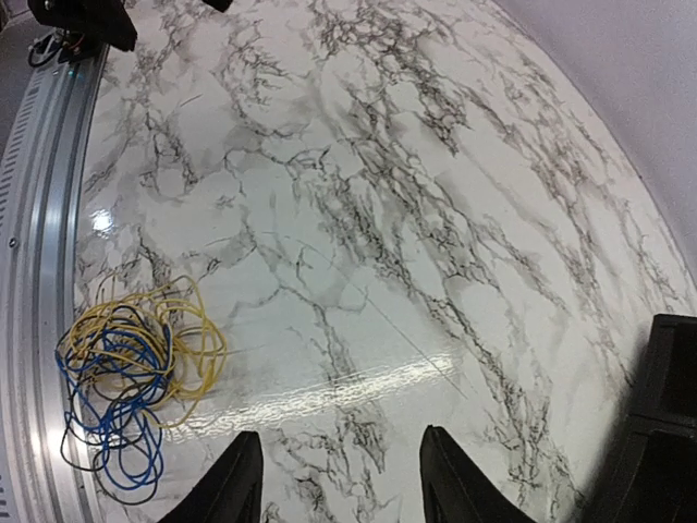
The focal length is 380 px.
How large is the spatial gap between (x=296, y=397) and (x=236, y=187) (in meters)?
0.19

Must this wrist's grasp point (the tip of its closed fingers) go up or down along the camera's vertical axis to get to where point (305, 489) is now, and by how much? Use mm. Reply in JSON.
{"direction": "down", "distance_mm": 108}

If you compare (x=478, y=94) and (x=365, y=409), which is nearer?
(x=365, y=409)

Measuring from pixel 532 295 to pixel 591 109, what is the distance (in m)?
0.39

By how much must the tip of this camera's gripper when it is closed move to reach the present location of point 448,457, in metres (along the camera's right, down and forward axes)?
(0.024, -0.006, -0.018)

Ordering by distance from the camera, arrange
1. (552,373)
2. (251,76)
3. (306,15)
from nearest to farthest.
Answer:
1. (552,373)
2. (251,76)
3. (306,15)

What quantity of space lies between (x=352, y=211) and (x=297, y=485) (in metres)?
0.23

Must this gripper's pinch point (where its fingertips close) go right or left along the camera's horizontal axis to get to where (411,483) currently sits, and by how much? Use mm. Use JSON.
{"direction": "right", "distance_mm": 51}

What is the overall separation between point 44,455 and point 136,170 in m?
0.27

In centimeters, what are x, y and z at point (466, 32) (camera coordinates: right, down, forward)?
(20.6, -36.7, 51.0)

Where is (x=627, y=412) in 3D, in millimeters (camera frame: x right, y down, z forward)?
(283, 150, 272)

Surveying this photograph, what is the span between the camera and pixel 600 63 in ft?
1.49

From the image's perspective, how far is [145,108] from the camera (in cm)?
35.8

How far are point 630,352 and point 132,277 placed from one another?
1.571 feet

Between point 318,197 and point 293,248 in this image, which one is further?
point 318,197

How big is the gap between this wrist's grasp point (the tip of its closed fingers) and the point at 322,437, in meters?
0.17

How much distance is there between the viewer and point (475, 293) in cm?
30.8

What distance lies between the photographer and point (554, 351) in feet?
0.96

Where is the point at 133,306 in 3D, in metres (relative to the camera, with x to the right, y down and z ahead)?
(-0.162, 0.038, 0.264)

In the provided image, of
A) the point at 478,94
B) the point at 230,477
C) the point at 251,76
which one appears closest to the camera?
the point at 230,477

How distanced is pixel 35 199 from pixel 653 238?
2.405 ft

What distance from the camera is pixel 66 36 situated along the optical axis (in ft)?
1.24

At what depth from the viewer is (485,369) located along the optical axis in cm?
27.9

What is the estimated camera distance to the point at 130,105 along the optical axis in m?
0.36

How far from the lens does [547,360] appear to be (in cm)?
28.9

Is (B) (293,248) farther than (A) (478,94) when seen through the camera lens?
No

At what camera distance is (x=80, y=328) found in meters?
0.23
